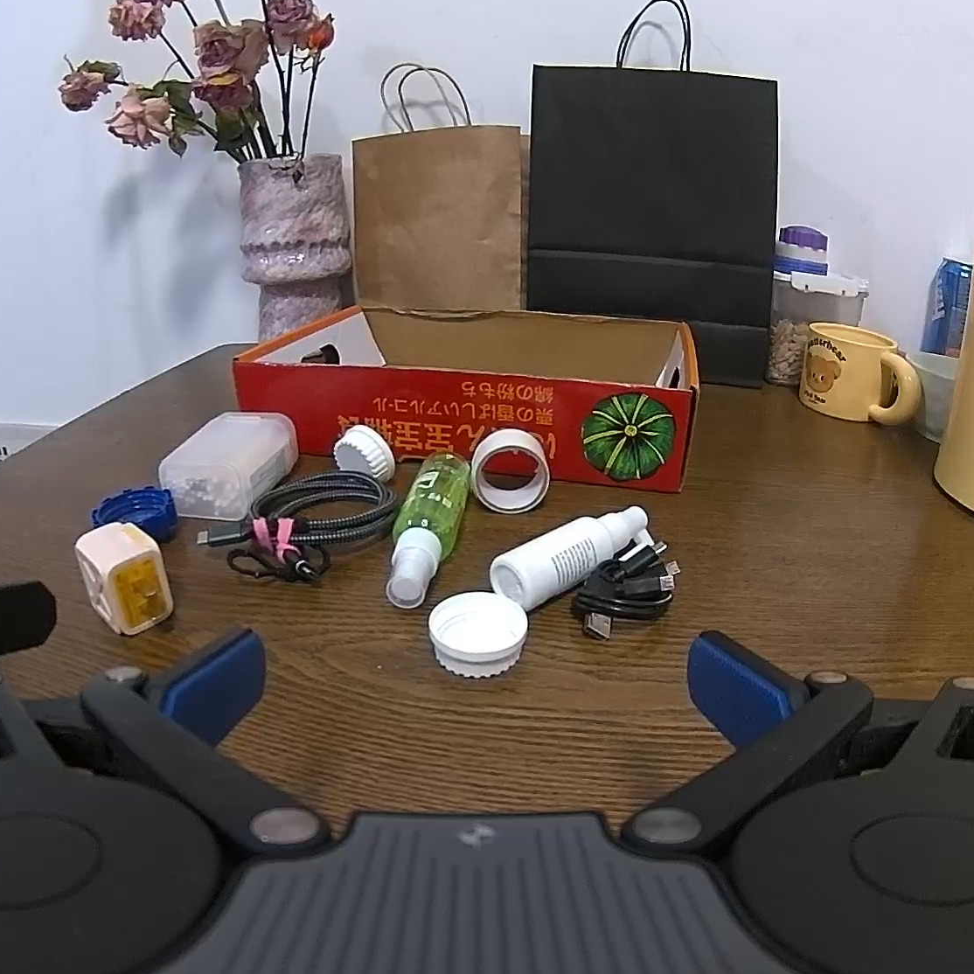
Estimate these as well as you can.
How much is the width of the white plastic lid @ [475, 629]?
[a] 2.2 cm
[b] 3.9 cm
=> [b]
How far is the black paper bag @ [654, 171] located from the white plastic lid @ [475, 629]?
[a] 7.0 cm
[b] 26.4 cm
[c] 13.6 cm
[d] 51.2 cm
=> [d]
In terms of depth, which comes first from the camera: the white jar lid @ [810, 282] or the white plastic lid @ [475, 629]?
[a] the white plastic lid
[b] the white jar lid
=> [a]
